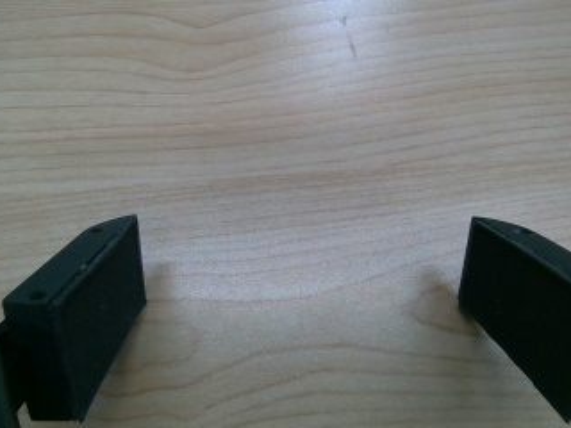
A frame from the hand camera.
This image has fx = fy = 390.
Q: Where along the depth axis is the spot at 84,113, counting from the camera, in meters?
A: roughly 0.140 m
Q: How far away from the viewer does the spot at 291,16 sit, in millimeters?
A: roughly 172 mm
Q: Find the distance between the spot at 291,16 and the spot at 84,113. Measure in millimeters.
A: roughly 98 mm
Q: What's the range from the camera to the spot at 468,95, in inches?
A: roughly 6.1 in
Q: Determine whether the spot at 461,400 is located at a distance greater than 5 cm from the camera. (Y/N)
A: Y
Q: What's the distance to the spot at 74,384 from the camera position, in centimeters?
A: roughly 6.3 cm
